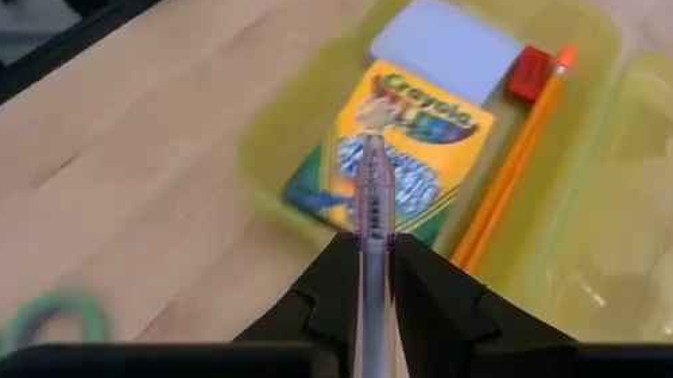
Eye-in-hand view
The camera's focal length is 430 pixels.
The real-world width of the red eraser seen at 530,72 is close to 23 mm.
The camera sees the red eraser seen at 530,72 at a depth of 274 mm.
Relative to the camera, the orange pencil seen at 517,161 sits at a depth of 252 mm.
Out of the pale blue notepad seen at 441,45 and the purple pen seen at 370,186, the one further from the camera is the pale blue notepad.
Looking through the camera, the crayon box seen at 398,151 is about 219 mm away.
